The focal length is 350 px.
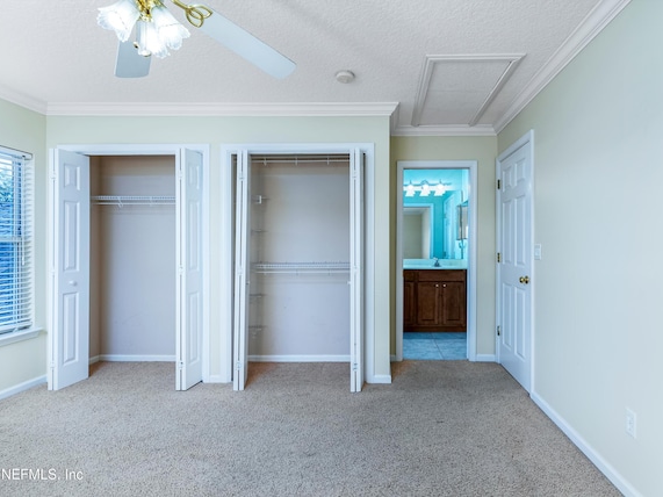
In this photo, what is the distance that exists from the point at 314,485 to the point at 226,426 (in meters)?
0.81

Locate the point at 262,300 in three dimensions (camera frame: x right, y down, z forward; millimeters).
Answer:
(-690, 519, 3539)

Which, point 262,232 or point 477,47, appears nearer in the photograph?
point 477,47

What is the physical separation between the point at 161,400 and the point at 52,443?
69 cm

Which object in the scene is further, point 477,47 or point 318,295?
point 318,295

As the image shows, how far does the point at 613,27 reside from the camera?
70.6 inches

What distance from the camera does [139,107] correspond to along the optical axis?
299 centimetres

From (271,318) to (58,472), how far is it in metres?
1.95

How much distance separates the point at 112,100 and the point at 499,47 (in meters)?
2.93

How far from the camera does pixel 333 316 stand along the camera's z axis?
3.55 m

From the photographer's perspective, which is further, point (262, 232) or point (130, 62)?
point (262, 232)

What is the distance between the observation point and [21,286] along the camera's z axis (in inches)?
111

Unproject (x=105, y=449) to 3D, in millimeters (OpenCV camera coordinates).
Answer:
(-1305, 1160, 2015)

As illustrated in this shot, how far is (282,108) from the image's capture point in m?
3.00

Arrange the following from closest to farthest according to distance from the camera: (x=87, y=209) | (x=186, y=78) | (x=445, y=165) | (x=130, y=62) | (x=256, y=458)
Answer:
(x=130, y=62) < (x=256, y=458) < (x=186, y=78) < (x=87, y=209) < (x=445, y=165)

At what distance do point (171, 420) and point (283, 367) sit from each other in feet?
3.92

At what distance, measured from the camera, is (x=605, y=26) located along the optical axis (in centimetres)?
184

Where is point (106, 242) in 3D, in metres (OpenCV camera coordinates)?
(-2.25, -0.06, 3.50)

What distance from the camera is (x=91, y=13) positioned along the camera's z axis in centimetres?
183

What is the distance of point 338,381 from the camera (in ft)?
9.97

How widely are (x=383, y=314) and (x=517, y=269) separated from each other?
1.21m

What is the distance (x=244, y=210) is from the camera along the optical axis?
285 centimetres

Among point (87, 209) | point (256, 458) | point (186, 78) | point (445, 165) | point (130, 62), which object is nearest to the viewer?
point (130, 62)
